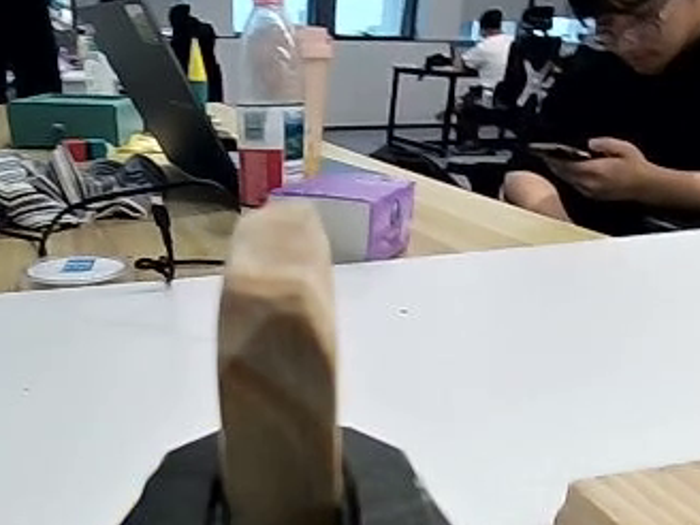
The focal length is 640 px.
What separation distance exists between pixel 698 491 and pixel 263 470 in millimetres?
175

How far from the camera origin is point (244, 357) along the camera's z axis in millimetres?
62

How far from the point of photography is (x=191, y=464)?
0.241 feet

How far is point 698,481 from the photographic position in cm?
19.8

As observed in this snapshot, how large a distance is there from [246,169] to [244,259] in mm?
566

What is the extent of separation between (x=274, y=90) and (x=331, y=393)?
61.7cm

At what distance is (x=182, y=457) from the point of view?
0.074 meters

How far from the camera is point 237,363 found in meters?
0.062

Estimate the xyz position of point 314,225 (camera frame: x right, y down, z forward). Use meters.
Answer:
(-0.004, -0.004, 0.079)

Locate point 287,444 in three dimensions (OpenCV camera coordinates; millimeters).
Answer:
(-6, 19, 64)

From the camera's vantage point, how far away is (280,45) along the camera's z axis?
0.650m

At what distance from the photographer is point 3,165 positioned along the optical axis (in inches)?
23.37

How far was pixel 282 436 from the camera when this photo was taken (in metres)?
0.064

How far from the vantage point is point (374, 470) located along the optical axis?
0.242 feet

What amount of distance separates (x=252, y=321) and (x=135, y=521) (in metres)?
0.026

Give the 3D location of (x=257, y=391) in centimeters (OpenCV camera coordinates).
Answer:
(-0.9, 1.3, 6.3)
